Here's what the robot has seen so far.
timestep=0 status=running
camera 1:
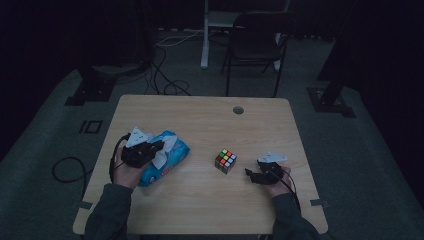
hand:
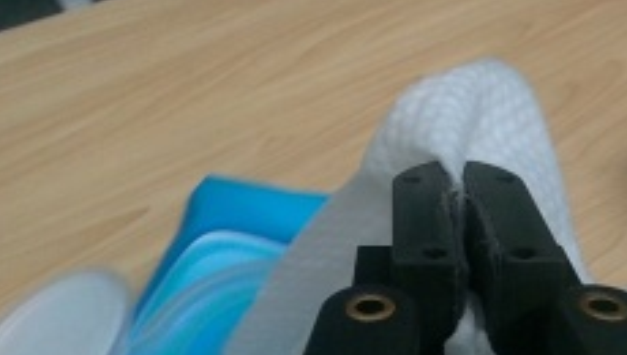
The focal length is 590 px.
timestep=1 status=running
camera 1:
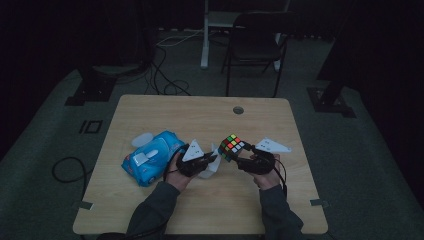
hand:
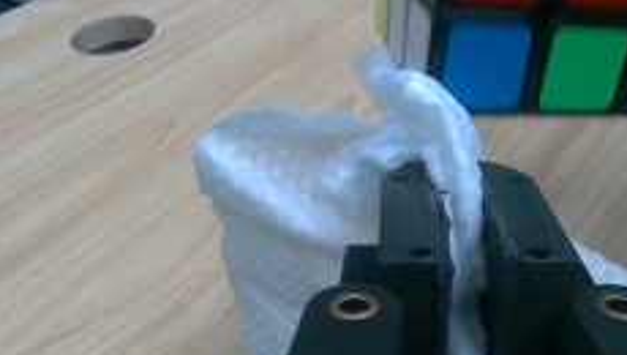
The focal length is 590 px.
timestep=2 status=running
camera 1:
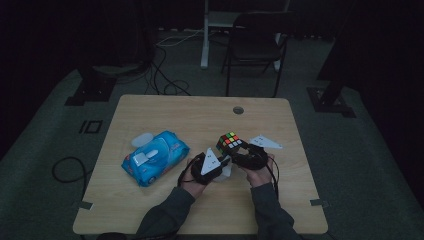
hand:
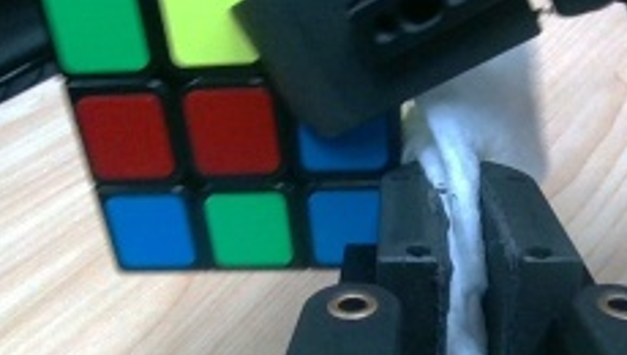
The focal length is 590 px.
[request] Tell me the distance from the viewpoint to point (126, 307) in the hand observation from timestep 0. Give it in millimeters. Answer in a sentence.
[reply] The z-distance from the camera to point (126, 307) in the hand observation from timestep 0 is 198 mm.
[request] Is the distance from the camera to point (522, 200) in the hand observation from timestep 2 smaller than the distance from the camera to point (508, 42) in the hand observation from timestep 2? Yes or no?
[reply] no
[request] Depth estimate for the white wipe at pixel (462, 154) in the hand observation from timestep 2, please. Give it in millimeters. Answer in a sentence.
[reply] The camera is separated from the white wipe at pixel (462, 154) in the hand observation from timestep 2 by 112 mm.
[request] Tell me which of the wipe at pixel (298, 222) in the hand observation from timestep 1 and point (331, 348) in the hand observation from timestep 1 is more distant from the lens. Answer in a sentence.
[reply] Between the wipe at pixel (298, 222) in the hand observation from timestep 1 and point (331, 348) in the hand observation from timestep 1, the object deeper in the scene is the wipe at pixel (298, 222) in the hand observation from timestep 1.
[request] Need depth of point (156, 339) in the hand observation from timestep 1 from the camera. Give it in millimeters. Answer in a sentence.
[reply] Point (156, 339) in the hand observation from timestep 1 is at a depth of 215 mm.
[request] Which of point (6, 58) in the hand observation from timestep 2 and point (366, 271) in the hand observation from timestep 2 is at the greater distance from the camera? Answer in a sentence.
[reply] Seen from the camera, of point (6, 58) in the hand observation from timestep 2 and point (366, 271) in the hand observation from timestep 2 the further one is point (6, 58) in the hand observation from timestep 2.
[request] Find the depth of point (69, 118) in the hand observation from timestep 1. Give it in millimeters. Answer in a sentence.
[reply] By my estimate, point (69, 118) in the hand observation from timestep 1 is 322 mm from the camera.
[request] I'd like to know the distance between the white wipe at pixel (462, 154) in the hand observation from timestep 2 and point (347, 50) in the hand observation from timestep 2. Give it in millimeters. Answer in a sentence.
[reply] The distance from the white wipe at pixel (462, 154) in the hand observation from timestep 2 to point (347, 50) in the hand observation from timestep 2 is 51 mm.
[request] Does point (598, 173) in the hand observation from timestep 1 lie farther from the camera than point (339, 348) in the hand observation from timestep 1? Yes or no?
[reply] yes
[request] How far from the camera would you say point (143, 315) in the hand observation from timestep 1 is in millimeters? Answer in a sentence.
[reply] Along the camera's viewing axis, point (143, 315) in the hand observation from timestep 1 is 224 mm out.
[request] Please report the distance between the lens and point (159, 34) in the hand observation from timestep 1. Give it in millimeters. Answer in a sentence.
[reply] Seen from the camera, point (159, 34) in the hand observation from timestep 1 lies at a depth of 383 mm.
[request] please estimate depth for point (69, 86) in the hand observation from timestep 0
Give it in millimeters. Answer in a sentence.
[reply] From the lens, point (69, 86) in the hand observation from timestep 0 is about 375 mm away.
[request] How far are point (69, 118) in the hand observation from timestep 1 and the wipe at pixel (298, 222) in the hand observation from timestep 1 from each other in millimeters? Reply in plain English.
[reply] Straight-line distance, point (69, 118) in the hand observation from timestep 1 to the wipe at pixel (298, 222) in the hand observation from timestep 1: 235 mm.
